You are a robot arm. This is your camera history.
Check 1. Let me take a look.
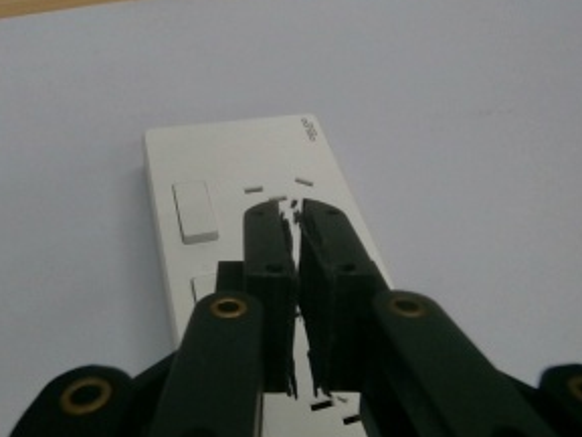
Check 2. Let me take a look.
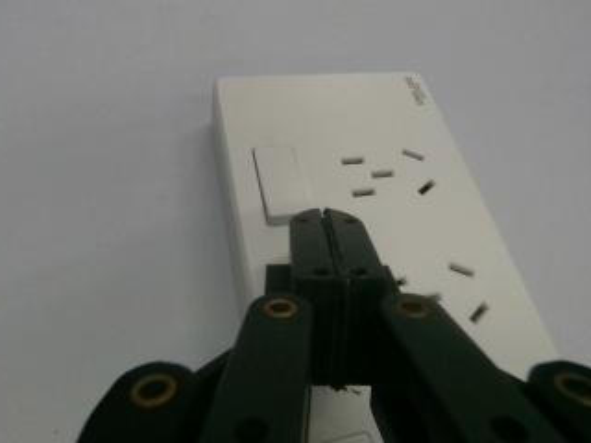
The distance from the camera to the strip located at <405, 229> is 5 inches.
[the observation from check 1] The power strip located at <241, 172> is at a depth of 7 inches.
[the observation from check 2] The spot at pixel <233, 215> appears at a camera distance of 5 inches.
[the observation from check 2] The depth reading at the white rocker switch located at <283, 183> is 5 inches.
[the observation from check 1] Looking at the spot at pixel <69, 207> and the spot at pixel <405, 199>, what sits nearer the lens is the spot at pixel <69, 207>.
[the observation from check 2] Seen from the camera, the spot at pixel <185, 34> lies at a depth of 7 inches.
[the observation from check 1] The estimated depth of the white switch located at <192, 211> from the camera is 7 inches.
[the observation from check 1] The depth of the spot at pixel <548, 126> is 11 inches.
